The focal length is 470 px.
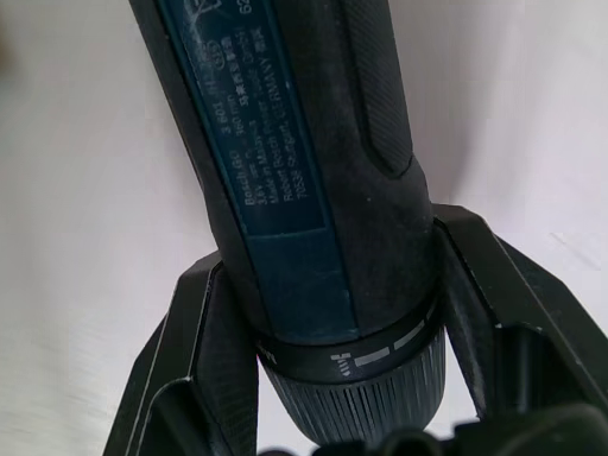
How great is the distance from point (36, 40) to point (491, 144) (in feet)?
0.294

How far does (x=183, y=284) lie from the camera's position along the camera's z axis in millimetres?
82

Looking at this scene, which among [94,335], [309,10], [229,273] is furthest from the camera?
[94,335]

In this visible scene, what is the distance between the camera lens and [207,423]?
0.067m

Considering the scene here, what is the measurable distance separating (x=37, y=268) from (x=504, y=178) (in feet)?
0.357

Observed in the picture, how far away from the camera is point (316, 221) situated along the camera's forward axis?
0.068 meters

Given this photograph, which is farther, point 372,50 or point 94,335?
point 94,335

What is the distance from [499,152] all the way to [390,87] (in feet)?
0.141

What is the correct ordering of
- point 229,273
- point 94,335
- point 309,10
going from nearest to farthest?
1. point 309,10
2. point 229,273
3. point 94,335

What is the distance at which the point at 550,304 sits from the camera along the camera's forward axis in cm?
6.5

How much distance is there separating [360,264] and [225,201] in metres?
0.023

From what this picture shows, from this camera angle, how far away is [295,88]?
61mm

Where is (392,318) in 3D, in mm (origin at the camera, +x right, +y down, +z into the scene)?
(15, 15, 78)

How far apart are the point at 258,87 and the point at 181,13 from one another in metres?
0.014

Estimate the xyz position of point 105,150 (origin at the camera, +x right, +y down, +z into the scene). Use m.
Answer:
(-0.036, -0.014, 0.083)

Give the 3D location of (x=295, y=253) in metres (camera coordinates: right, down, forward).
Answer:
(-0.001, 0.004, 0.071)

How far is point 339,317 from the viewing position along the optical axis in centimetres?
7.5

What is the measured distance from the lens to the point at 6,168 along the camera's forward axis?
0.098 meters

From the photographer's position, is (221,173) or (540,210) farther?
(540,210)

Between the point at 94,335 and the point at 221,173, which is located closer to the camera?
the point at 221,173

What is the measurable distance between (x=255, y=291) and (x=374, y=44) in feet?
0.138

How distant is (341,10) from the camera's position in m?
0.061

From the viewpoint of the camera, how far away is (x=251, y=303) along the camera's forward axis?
7.9 centimetres
